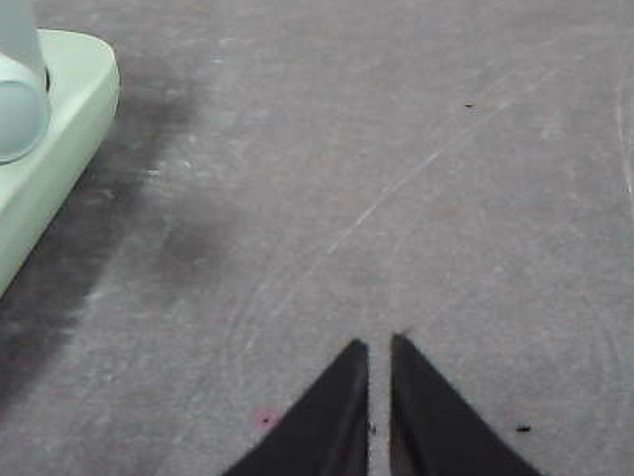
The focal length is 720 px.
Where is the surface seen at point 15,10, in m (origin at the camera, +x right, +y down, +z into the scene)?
(-0.122, -0.092, 0.297)

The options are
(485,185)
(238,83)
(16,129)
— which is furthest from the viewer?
(238,83)

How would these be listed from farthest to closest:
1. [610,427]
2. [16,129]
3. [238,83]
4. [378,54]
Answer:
[378,54] > [238,83] > [610,427] > [16,129]

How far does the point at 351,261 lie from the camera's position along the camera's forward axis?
0.321m

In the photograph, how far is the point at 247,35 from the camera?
528mm

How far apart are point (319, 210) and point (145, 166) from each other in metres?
0.100

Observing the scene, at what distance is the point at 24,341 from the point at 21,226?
0.044 meters

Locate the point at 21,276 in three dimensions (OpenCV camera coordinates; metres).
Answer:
(-0.124, 0.016, 0.317)

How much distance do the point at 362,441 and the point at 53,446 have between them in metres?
0.175

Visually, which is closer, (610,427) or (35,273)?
(610,427)

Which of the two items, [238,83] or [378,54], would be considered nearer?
[238,83]

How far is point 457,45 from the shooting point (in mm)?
514

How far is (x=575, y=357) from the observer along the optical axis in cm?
27.4

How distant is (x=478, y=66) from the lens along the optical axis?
48.6 centimetres

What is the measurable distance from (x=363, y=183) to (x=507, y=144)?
0.094 metres

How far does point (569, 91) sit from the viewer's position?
453 millimetres

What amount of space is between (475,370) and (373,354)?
0.039 m

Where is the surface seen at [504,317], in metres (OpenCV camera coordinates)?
(0.077, 0.033, 0.292)

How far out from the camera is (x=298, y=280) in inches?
12.30

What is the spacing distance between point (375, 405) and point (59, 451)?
0.105m

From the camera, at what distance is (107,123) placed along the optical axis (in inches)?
14.29

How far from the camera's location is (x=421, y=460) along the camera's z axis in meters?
0.087
